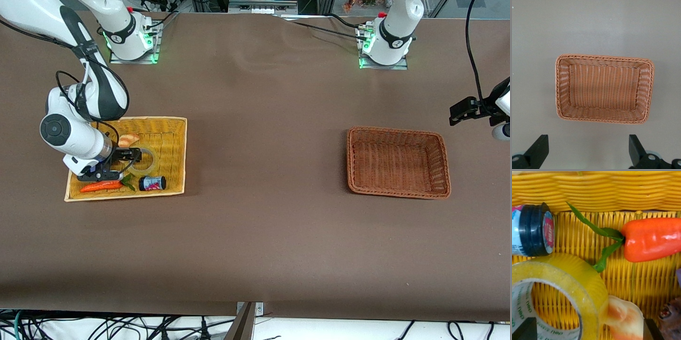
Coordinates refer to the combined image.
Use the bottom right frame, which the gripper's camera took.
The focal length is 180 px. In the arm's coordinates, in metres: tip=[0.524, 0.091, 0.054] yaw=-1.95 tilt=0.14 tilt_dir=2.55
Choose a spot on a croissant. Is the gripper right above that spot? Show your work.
Croissant: at (625, 330)
Spot straight below the gripper: (591, 322)
Error right in the image: about 0.033 m
Error up in the image: about -0.023 m
Image right, in the arm's axes = (cos(yaw), sin(yaw)) = (cos(-1.95), sin(-1.95)) = (-0.370, -0.929)
Image up, in the arm's axes = (-sin(yaw), cos(yaw)) = (0.929, -0.370)
Move = error right * image right + error up * image up = 0.033 * (-0.370, -0.929) + (-0.023) * (0.929, -0.370) = (-0.034, -0.022) m
Goal = tip + move = (0.524, 0.091) + (-0.034, -0.022) = (0.490, 0.069) m
Distance to move = sqrt((-0.034)^2 + (-0.022)^2) = 0.040 m
Lined up (within 0.02 m)? 0.040 >= 0.02, so no
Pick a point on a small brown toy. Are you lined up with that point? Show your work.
Small brown toy: at (678, 324)
Spot straight below the gripper: (591, 322)
Error right in the image: about 0.089 m
Error up in the image: about -0.020 m
Image right, in the arm's axes = (cos(yaw), sin(yaw)) = (cos(-1.95), sin(-1.95)) = (-0.370, -0.929)
Image up, in the arm's axes = (-sin(yaw), cos(yaw)) = (0.929, -0.370)
Move = error right * image right + error up * image up = 0.089 * (-0.370, -0.929) + (-0.020) * (0.929, -0.370) = (-0.052, -0.075) m
Goal = tip + move = (0.524, 0.091) + (-0.052, -0.075) = (0.472, 0.016) m
Distance to move = sqrt((-0.052)^2 + (-0.075)^2) = 0.091 m
Lined up (within 0.02 m)? 0.091 >= 0.02, so no
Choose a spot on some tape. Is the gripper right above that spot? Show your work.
Tape: at (546, 303)
Spot straight below the gripper: (591, 322)
Error right in the image: about -0.059 m
Error up in the image: about -0.008 m, ignoring height (the point only appears above the landing spot because of the viewpoint)
Image right, in the arm's axes = (cos(yaw), sin(yaw)) = (cos(-1.95), sin(-1.95)) = (-0.370, -0.929)
Image up, in the arm's axes = (-sin(yaw), cos(yaw)) = (0.929, -0.370)
Move = error right * image right + error up * image up = -0.059 * (-0.370, -0.929) + (-0.008) * (0.929, -0.370) = (0.014, 0.058) m
Goal = tip + move = (0.524, 0.091) + (0.014, 0.058) = (0.538, 0.149) m
Distance to move = sqrt(0.014^2 + 0.058^2) = 0.060 m
Lined up (within 0.02 m)? 0.060 >= 0.02, so no
